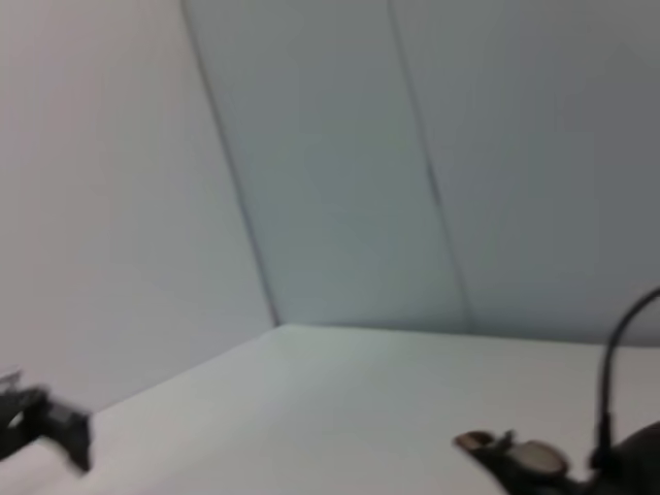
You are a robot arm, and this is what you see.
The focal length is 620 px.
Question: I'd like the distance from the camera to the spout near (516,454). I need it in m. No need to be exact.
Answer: 0.28 m

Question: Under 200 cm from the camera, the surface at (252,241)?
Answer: Yep

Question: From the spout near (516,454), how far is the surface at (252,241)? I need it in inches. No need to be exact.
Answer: 30 in

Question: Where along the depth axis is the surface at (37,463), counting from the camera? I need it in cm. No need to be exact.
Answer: 71 cm

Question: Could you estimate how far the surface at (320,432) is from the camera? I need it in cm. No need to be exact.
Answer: 57 cm

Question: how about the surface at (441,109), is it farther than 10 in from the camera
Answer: Yep

